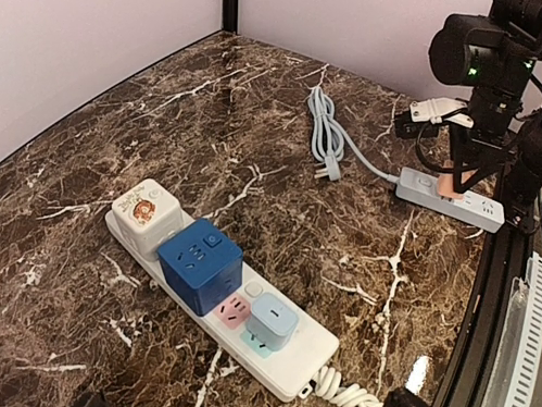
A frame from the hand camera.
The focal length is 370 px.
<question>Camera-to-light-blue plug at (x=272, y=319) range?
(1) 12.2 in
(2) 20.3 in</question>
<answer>1</answer>
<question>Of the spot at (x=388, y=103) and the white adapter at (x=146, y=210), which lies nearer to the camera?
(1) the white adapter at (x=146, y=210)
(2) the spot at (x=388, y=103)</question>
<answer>1</answer>
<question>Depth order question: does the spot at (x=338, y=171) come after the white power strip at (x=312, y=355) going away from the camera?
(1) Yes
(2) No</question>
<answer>1</answer>
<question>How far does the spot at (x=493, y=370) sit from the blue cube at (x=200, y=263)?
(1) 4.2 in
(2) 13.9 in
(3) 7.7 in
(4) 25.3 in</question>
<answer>2</answer>
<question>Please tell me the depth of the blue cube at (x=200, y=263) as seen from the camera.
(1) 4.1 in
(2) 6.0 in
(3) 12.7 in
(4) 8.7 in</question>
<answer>3</answer>
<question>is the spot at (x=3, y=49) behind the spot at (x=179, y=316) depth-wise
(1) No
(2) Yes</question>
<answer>2</answer>
